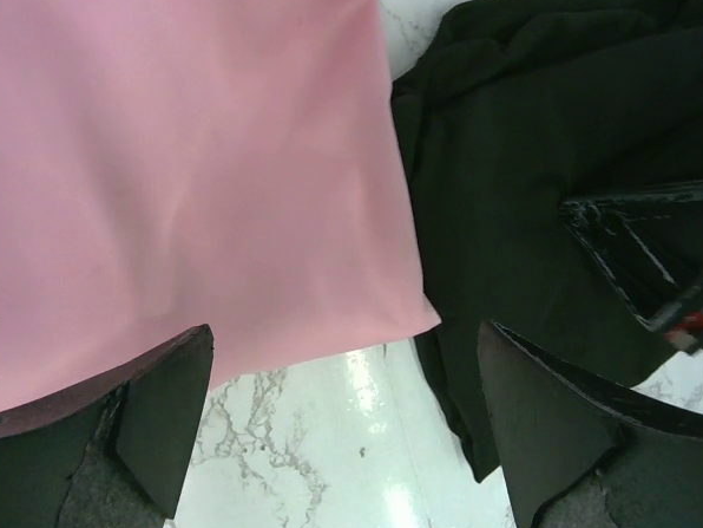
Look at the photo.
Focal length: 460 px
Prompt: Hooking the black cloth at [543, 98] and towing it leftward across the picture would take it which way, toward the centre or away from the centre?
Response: toward the centre

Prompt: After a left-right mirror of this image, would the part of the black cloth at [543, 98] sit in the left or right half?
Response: left

